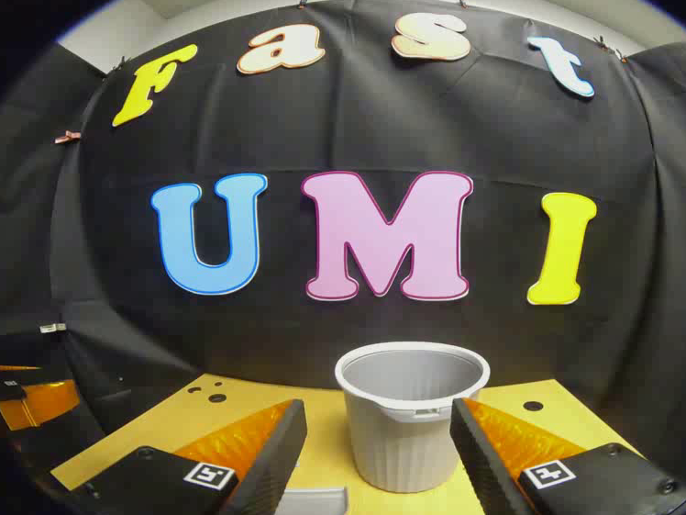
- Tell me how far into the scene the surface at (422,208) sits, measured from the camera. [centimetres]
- Looks like 57.5 cm.
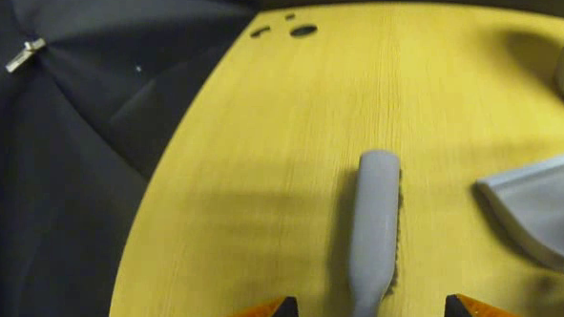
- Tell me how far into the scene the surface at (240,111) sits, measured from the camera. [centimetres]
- Looks like 44.4 cm.
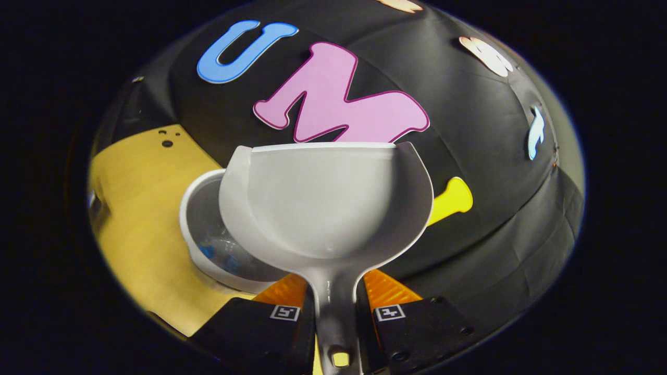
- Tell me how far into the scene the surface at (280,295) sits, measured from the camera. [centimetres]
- Looks like 8.1 cm.
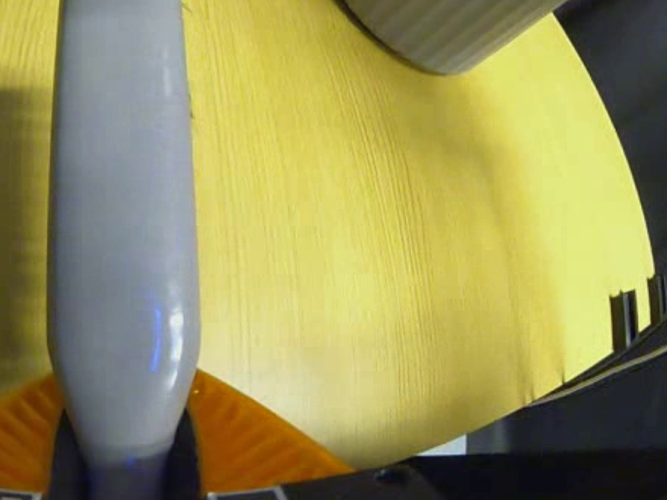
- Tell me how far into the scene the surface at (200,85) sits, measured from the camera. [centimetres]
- Looks like 27.9 cm.
